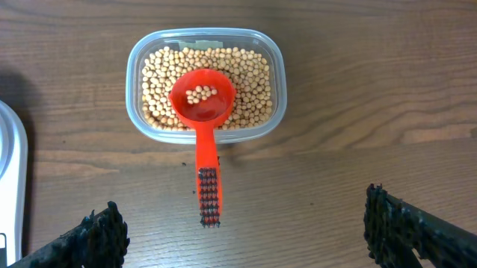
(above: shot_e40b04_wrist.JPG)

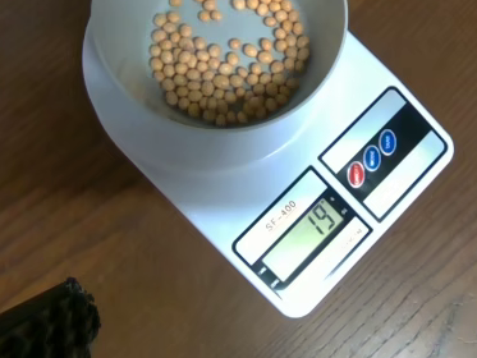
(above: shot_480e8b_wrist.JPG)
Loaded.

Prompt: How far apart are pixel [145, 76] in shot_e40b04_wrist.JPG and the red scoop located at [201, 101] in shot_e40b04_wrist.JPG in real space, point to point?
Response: About 2.5 in apart.

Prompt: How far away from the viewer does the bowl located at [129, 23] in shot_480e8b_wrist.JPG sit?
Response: That's 8.7 in.

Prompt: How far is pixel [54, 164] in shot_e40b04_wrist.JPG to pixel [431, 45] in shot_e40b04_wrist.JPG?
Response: Roughly 21.5 in.

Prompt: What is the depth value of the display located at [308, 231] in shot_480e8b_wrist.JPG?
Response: 9.6 in.

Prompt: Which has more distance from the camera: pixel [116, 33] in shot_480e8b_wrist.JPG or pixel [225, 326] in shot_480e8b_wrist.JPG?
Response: Pixel [225, 326] in shot_480e8b_wrist.JPG is further.

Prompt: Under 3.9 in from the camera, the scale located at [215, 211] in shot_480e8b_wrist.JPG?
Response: No

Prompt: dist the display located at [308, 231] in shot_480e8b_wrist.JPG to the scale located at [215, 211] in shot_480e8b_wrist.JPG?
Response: Around 2.2 in.

